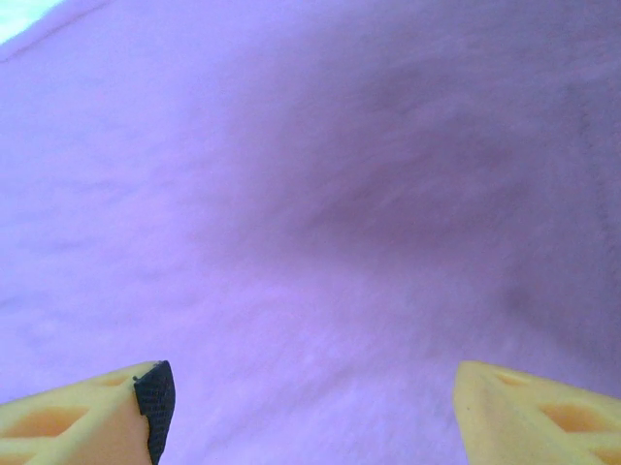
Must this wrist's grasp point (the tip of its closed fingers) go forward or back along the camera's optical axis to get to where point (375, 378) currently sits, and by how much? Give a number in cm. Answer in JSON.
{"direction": "forward", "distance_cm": 3.6}

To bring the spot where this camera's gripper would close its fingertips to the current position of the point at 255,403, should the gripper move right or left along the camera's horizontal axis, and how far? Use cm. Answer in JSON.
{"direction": "left", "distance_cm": 2.2}

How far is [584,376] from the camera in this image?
0.346ft

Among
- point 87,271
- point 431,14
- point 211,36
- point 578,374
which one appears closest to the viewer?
point 578,374

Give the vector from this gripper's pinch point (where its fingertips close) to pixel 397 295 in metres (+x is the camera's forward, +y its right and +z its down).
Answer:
(0.035, 0.029, -0.015)

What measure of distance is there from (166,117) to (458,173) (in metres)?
0.13

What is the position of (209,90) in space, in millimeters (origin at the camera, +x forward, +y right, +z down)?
(170, -45, -65)

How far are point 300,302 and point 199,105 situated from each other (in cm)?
10.0

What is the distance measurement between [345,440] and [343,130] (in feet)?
0.36

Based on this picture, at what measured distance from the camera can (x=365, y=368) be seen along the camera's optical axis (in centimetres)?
13.1

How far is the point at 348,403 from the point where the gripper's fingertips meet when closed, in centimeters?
4.7

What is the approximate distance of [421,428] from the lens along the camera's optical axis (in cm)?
12.2

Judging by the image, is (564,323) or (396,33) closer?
(564,323)

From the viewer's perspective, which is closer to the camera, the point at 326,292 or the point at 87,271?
the point at 326,292

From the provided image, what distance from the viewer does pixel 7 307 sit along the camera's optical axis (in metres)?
0.22

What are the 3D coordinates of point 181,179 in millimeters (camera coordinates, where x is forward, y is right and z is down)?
(172, -58, -26)

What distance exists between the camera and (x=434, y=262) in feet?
0.41

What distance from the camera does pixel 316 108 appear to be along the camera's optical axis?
0.15 meters

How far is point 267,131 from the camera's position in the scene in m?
0.15

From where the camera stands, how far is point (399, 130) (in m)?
0.13

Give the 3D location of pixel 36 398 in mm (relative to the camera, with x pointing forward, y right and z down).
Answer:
(72, -52, 31)

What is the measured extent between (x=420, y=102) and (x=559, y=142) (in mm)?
44

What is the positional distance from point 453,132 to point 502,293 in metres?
0.05

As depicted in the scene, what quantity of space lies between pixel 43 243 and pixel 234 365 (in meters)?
0.14

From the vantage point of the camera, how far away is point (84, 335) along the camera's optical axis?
0.19 metres

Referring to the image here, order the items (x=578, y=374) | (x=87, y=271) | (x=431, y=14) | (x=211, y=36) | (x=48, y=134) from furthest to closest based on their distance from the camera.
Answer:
(x=48, y=134)
(x=87, y=271)
(x=211, y=36)
(x=431, y=14)
(x=578, y=374)

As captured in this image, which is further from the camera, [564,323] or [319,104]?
[319,104]
